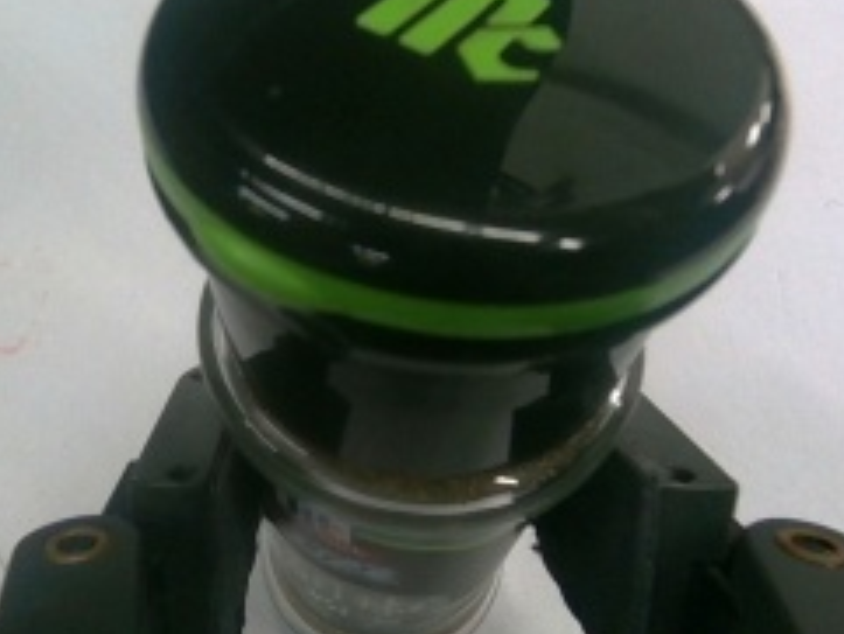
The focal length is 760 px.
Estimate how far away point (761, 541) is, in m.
0.065
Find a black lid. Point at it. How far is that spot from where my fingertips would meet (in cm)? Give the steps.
Where the fingertips would meet: pixel (388, 418), depth ≈ 11.2 cm
Black lid: pixel (467, 138), depth ≈ 4.0 cm
Forward = object depth - fingertip depth = 4.0 - 11.2 = -7.2 cm
Right of the fingertips ≈ -0.2 cm
Down from the fingertips ≈ -1.9 cm
Total distance = √(forward² + right² + down²) = √((-7.2)² + (-0.2)² + (-1.9)²) = 7.4 cm
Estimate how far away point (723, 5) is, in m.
0.046
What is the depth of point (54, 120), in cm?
20.2
